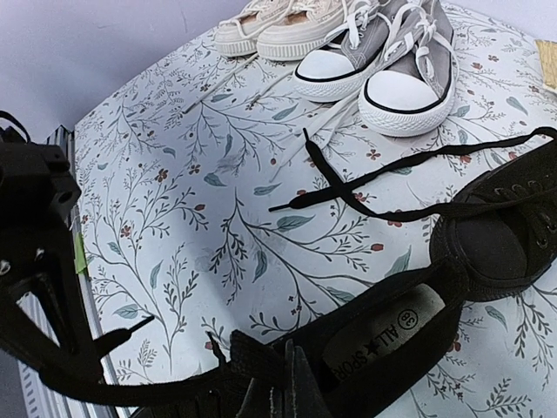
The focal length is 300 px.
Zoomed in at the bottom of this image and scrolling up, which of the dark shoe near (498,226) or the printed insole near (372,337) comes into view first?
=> the printed insole
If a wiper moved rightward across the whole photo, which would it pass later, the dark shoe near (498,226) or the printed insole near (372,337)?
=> the dark shoe
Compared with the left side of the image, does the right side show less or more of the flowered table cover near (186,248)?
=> less
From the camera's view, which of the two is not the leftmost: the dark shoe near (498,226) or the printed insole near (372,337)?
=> the dark shoe
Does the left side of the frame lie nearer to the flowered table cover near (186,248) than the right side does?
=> yes
